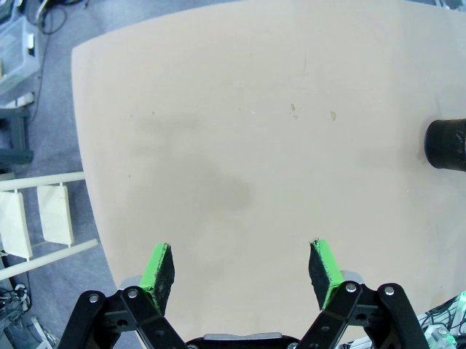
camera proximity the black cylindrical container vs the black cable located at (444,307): the black cylindrical container
